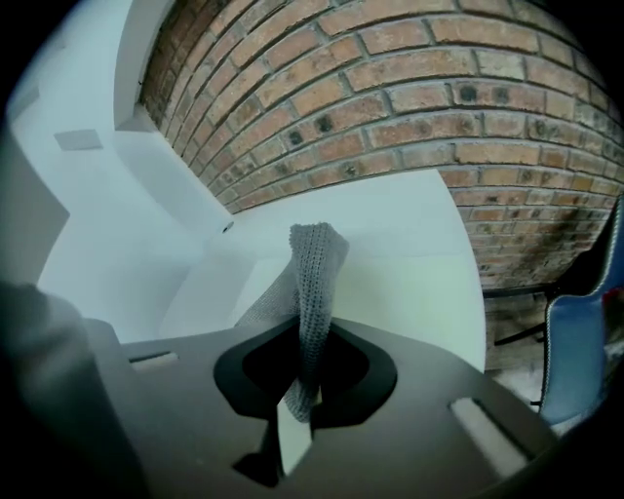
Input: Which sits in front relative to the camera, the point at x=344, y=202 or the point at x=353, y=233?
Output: The closer one is the point at x=353, y=233.
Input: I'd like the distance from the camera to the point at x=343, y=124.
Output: 25.0 cm or so.
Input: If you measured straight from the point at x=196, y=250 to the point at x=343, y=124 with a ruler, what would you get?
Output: About 72.7 cm.
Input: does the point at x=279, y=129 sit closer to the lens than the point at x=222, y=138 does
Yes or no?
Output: Yes.
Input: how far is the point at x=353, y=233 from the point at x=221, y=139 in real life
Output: approx 47.4 cm
